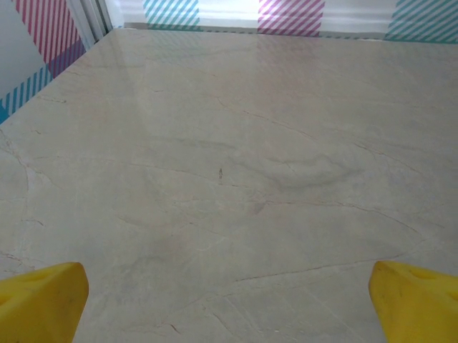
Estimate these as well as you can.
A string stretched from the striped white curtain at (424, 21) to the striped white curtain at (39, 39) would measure 500 mm.
